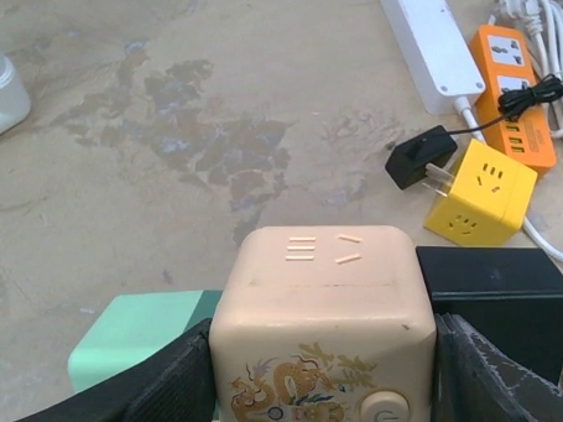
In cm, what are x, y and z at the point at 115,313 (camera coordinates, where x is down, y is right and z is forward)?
(3.2, -5.1, 17.4)

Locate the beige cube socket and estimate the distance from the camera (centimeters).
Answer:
(323, 349), 12.6 centimeters

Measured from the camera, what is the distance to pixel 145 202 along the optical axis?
40.3 centimetres

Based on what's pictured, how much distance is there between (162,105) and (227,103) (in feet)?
0.164

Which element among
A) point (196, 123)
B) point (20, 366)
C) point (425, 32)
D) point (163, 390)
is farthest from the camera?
point (425, 32)

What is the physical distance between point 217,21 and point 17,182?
215mm

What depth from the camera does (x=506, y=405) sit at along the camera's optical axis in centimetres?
8.3

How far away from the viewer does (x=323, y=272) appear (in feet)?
0.468

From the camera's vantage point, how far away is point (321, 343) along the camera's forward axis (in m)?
0.126

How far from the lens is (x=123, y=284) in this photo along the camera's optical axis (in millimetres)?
373

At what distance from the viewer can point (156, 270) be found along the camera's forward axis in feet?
1.249

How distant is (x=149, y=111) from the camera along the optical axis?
0.439 metres

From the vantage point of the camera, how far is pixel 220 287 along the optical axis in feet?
1.245

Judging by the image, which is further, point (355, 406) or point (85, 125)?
point (85, 125)

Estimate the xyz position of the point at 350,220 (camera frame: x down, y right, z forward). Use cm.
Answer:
(0.8, 5.5, 41.5)

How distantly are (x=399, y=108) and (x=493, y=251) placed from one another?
333 mm

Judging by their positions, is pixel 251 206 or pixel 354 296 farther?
pixel 251 206

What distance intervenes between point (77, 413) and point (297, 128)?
1.243 ft

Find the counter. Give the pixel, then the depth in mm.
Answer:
(140, 120), 435 mm
